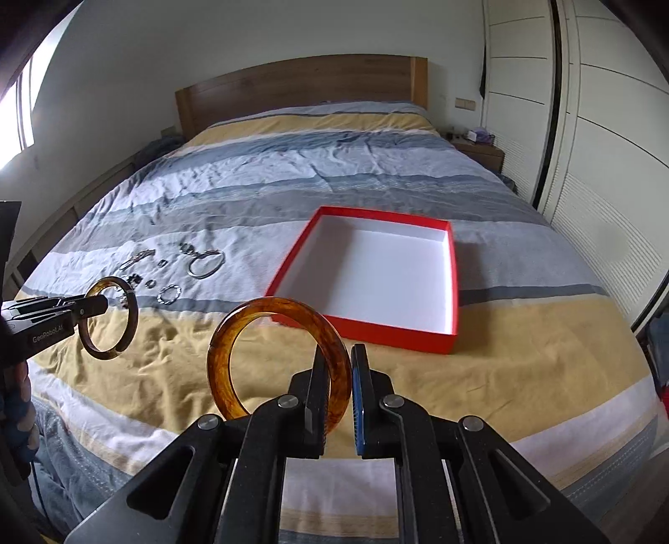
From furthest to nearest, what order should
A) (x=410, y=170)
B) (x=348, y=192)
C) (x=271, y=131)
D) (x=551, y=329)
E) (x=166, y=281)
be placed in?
1. (x=271, y=131)
2. (x=410, y=170)
3. (x=348, y=192)
4. (x=166, y=281)
5. (x=551, y=329)

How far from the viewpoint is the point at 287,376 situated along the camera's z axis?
0.774ft

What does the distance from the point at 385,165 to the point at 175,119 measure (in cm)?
192.2

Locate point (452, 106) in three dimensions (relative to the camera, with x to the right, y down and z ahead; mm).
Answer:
(832, -1334, 1453)

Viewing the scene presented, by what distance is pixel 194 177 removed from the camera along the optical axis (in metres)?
0.769

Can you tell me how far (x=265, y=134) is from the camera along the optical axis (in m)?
1.167

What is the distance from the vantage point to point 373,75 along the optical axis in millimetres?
1296

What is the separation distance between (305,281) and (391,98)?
1.703m

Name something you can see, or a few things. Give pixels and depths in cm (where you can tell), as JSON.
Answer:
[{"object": "shallow box", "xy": [317, 234], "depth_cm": 40.2}, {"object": "mottled amber-orange bangle", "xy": [221, 342]}]

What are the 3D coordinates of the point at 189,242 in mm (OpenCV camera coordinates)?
(-293, -83, 434)

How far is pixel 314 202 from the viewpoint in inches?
19.89

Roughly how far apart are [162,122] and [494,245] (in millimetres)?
2399

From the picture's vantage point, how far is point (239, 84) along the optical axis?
130.5cm

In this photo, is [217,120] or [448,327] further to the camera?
[217,120]

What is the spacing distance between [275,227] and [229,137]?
1.168 m

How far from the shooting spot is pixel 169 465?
0.043 meters

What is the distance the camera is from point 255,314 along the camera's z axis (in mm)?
117

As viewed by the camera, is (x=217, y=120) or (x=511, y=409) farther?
(x=217, y=120)
